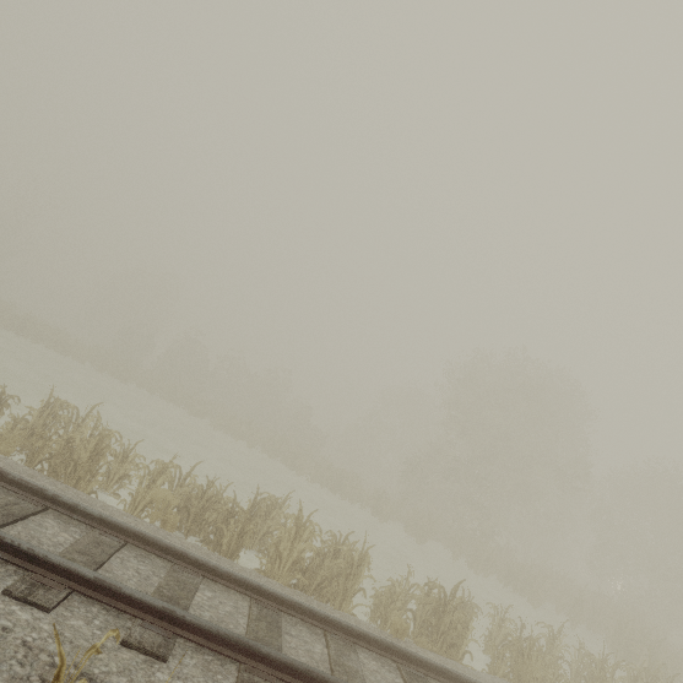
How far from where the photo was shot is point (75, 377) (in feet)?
89.2

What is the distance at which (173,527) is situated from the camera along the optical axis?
778 cm

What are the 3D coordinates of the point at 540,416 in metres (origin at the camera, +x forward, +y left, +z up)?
(25.93, -13.17, -4.99)

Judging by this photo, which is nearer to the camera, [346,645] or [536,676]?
[346,645]

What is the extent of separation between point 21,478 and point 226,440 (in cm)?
2468

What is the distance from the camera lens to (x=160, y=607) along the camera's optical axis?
438 centimetres

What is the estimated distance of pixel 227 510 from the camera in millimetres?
8884

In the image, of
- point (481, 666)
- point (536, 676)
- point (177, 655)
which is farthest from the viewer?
point (481, 666)

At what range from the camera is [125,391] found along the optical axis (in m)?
30.7

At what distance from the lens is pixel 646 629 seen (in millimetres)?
19269

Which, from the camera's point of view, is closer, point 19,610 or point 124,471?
point 19,610

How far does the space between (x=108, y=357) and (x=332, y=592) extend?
110 feet

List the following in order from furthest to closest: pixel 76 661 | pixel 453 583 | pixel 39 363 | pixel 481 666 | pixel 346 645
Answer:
pixel 39 363
pixel 453 583
pixel 481 666
pixel 346 645
pixel 76 661

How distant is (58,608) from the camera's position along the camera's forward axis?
3.99 m

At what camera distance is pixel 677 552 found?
27.9 meters

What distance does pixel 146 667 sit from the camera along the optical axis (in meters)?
3.79

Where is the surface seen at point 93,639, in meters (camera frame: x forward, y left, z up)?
(3.83, 2.36, -2.85)

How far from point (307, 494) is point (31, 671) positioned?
21.2m

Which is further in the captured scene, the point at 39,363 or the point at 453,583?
the point at 39,363

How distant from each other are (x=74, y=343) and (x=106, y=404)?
1260 cm
